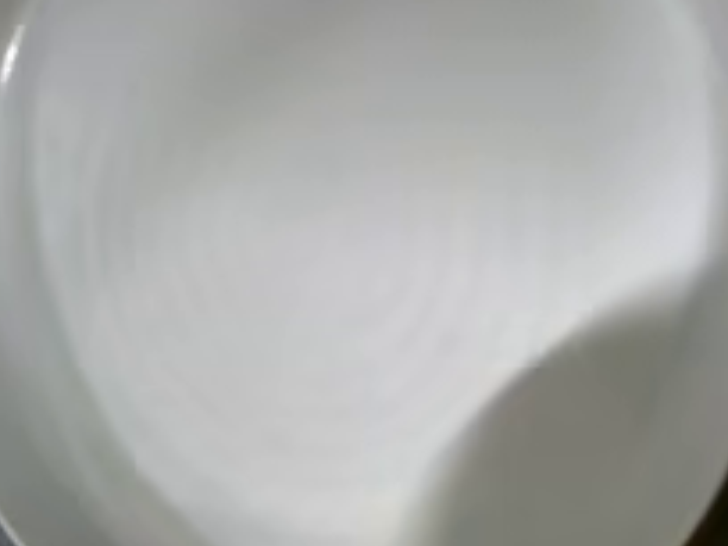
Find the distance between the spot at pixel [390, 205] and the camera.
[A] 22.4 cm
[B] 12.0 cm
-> [A]
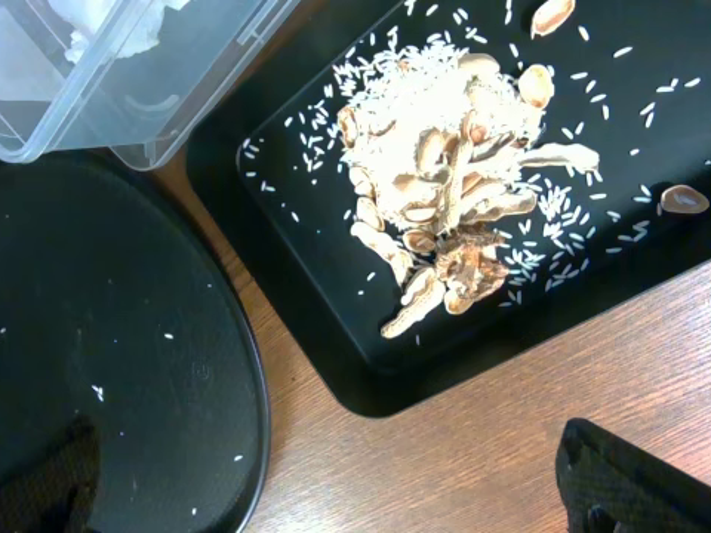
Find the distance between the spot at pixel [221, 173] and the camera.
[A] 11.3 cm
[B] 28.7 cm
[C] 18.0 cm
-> [B]
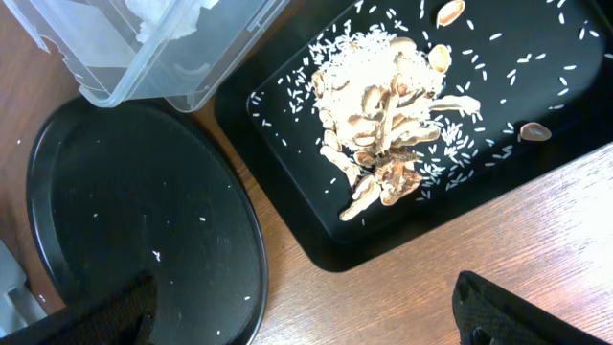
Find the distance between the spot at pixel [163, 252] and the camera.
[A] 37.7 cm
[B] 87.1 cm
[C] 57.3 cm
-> [A]
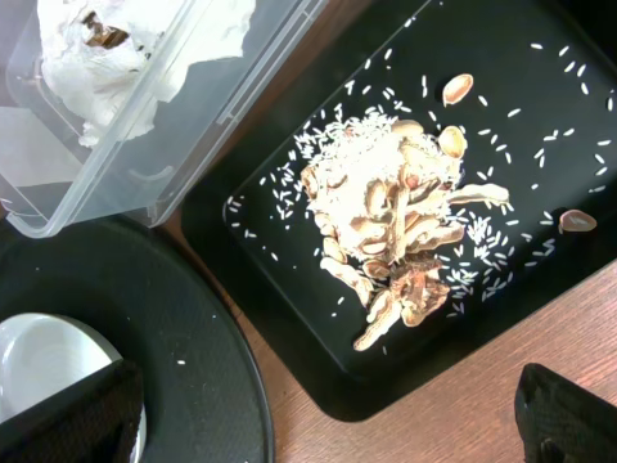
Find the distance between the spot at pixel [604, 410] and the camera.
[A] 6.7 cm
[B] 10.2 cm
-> [A]
